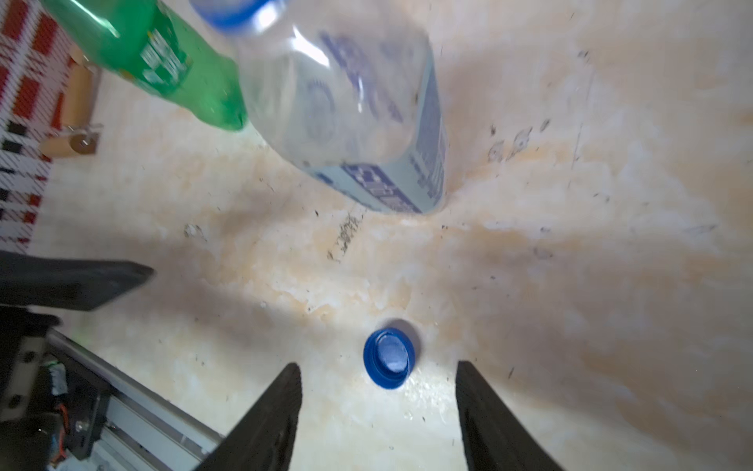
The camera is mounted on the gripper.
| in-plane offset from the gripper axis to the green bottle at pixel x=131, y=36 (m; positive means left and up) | (+0.169, +0.118) |
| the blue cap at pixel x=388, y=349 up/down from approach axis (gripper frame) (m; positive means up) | -0.056 |
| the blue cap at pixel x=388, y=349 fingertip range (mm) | 84 |
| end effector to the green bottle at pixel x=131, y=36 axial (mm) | 149 |
